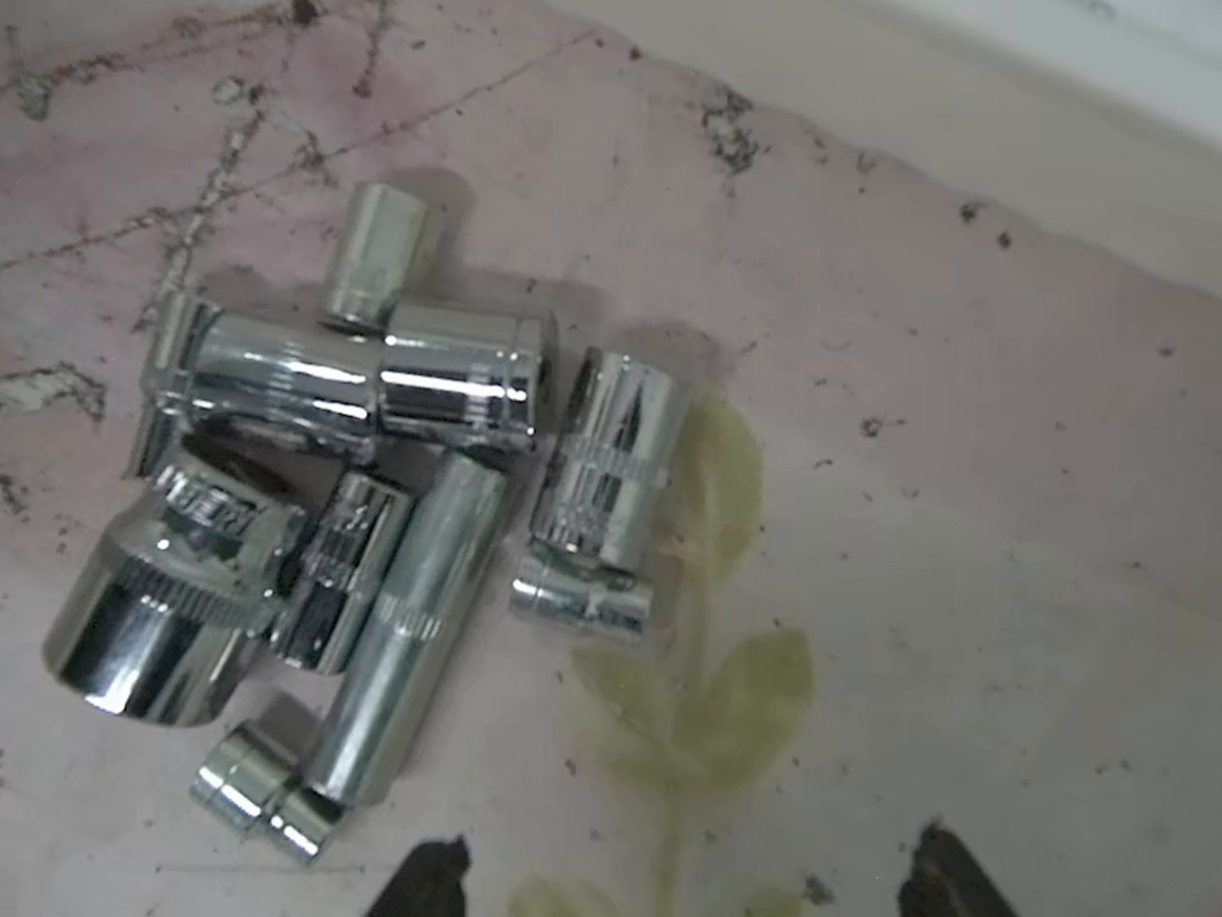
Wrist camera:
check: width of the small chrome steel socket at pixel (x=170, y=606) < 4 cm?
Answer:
Yes.
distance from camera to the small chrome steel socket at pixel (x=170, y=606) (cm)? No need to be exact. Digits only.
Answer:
12
